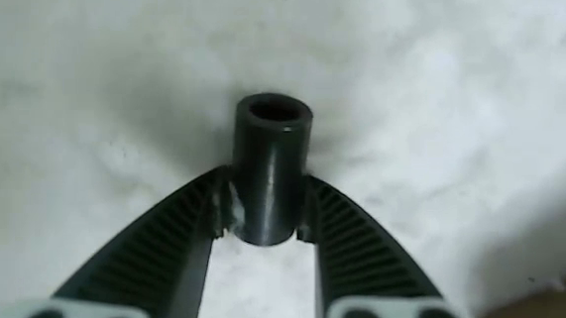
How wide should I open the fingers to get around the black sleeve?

1.7 cm.

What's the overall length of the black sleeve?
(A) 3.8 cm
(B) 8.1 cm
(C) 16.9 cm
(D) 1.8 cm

A

